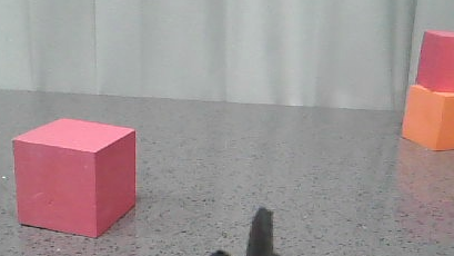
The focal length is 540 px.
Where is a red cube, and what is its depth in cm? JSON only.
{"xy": [76, 165], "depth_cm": 35.1}
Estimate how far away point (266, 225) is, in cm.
13.4
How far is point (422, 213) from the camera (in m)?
0.435
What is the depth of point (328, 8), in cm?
74.3
